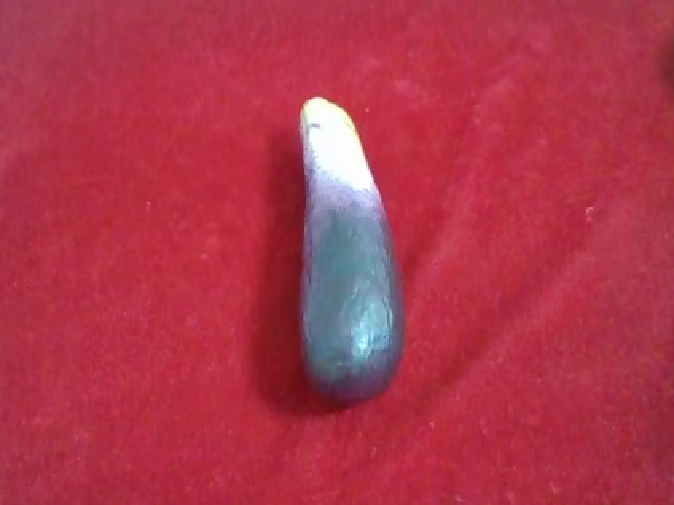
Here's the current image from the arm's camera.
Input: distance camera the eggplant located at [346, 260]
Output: 0.389 meters
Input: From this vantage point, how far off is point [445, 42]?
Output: 0.525 meters
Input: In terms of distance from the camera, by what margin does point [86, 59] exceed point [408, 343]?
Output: 0.098 meters
